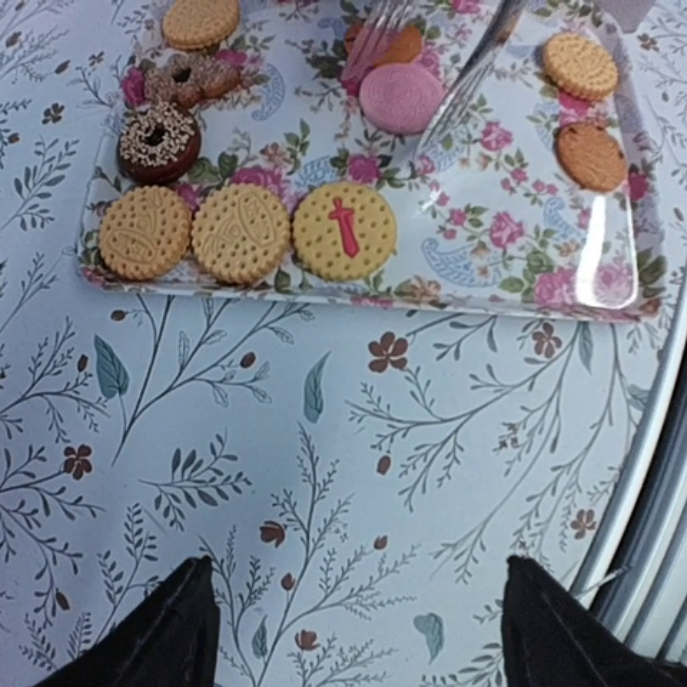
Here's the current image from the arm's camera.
Please find the distance between the pink cookie and the gripper's fingertips. Use centimeters.
Answer: 22.8
Estimate the sideways and vertical offset of the flowery tray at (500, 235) from the gripper's line of sight. Use centimeters.
Answer: right: 6.8, up: 3.4
how far ahead of the gripper tips is the flowery tray along its axis
Use centimeters.
Answer: 16.5
